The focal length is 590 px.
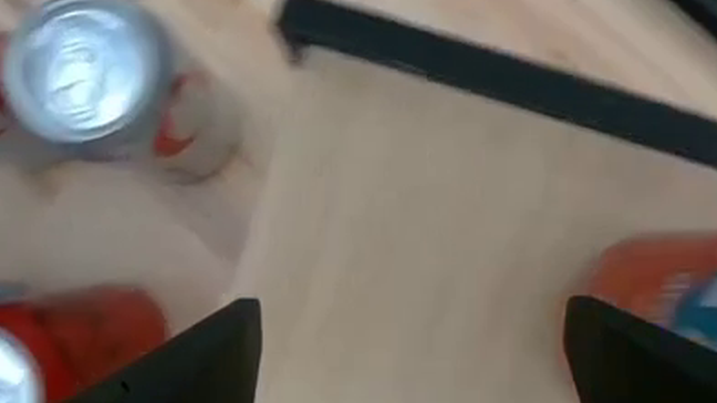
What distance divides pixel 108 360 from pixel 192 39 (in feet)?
0.60

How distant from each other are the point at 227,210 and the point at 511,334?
0.20m

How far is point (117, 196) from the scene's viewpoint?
1.095 ft

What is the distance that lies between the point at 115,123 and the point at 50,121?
0.079ft

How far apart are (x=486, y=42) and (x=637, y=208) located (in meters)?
0.18

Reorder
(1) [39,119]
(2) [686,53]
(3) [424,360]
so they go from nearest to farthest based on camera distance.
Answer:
(3) [424,360] → (1) [39,119] → (2) [686,53]

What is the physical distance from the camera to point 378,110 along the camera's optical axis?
18.4 cm

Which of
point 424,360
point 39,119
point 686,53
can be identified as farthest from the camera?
point 686,53

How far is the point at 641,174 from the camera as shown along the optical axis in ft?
0.59

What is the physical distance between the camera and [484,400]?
0.18 metres

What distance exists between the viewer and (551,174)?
18.2 centimetres

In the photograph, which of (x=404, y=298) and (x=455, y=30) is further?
(x=455, y=30)

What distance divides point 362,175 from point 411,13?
0.603ft

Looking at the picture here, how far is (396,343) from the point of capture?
18.0 centimetres

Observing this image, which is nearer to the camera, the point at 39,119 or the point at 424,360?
the point at 424,360

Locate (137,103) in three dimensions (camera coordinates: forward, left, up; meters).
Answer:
(0.212, 0.079, 0.035)

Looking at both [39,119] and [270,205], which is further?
[39,119]

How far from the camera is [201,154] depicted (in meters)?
0.29

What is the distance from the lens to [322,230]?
0.18 metres

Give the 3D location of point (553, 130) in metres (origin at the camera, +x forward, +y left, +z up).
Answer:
(0.182, -0.060, 0.022)

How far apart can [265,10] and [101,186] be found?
0.14 m

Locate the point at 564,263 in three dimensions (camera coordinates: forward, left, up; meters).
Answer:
(0.180, -0.063, -0.019)

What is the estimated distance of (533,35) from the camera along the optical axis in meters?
0.33
